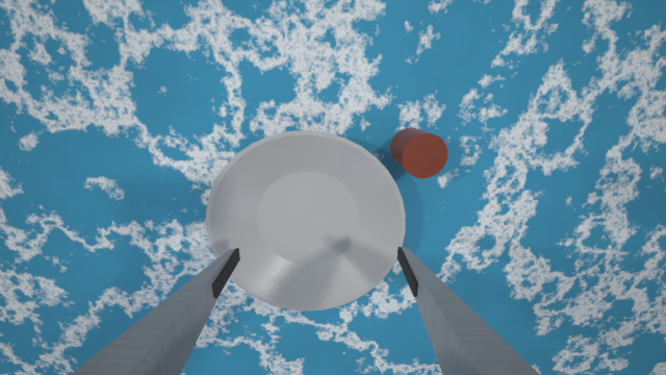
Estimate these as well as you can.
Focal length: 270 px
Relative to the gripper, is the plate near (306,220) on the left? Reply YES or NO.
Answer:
YES.
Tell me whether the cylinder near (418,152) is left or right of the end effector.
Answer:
Right.
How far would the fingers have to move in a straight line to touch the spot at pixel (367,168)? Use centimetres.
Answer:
6.9 cm.
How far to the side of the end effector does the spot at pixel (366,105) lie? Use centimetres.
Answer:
Right: 3.3 cm.
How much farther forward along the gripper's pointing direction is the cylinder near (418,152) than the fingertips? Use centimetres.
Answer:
2.8 cm.
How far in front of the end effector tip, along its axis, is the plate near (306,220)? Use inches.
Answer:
2.3 in.
